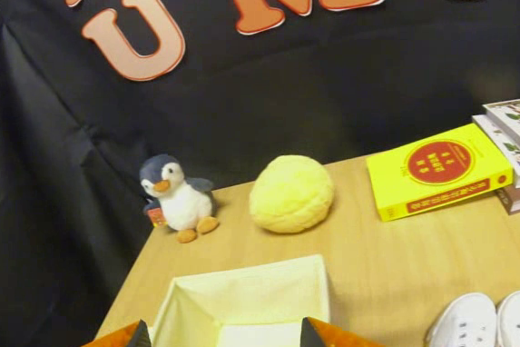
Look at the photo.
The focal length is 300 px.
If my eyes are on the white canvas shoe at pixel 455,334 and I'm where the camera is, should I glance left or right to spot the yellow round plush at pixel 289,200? Left
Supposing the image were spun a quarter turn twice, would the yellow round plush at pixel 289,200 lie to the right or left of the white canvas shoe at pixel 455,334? Right
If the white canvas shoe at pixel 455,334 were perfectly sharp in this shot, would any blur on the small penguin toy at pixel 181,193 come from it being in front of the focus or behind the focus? Behind the focus
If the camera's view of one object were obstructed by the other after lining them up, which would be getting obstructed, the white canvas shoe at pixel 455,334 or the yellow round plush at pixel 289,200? The yellow round plush
